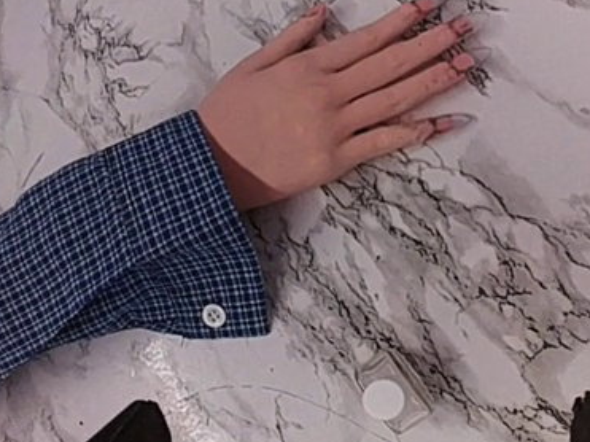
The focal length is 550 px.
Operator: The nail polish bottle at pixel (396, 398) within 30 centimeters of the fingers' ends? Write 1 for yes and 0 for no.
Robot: 1
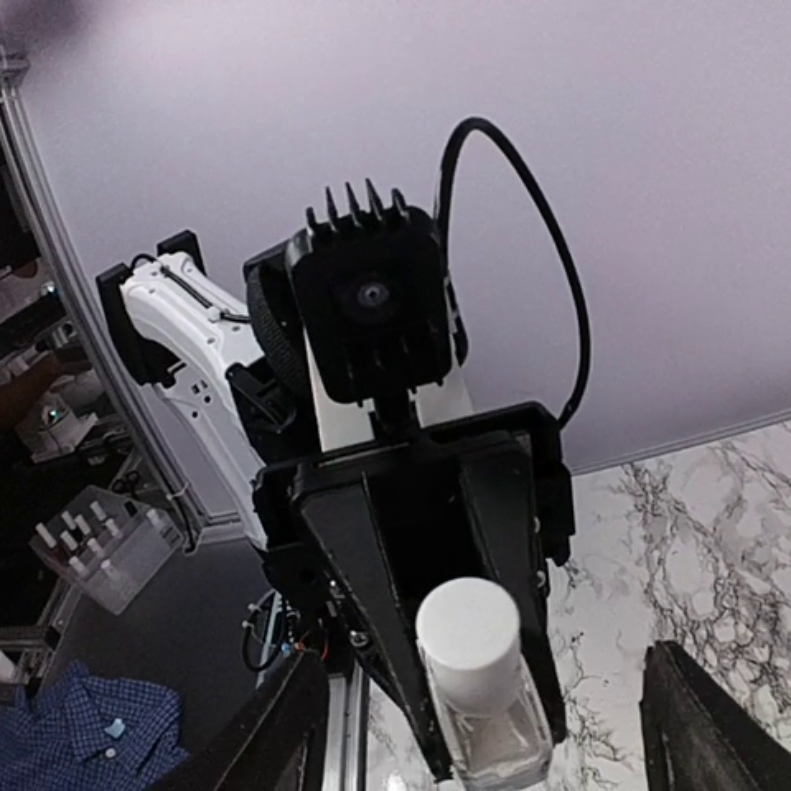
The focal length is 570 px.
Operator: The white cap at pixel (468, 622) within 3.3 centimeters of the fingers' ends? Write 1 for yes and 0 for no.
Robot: 1
